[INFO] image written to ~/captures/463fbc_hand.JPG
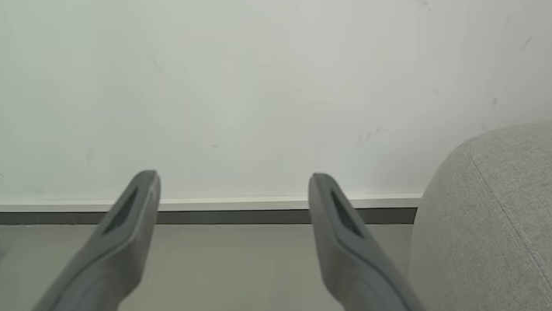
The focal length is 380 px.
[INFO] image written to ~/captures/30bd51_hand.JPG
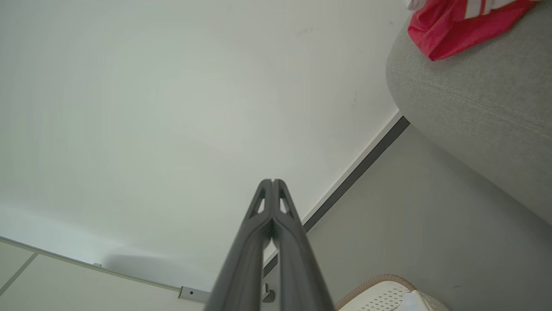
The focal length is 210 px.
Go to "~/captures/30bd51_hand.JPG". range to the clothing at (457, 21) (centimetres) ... 19
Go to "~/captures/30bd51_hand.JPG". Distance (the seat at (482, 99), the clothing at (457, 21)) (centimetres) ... 8
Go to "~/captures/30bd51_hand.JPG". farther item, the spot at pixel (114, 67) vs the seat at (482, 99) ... spot at pixel (114, 67)
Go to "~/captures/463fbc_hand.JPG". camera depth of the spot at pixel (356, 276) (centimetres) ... 8
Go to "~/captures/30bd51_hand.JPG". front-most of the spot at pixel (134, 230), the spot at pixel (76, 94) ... spot at pixel (76, 94)
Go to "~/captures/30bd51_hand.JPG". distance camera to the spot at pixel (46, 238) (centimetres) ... 86
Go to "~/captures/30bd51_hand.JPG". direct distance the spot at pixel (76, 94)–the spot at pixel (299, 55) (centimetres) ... 62
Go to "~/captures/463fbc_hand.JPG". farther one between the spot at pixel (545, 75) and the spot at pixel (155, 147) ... spot at pixel (155, 147)
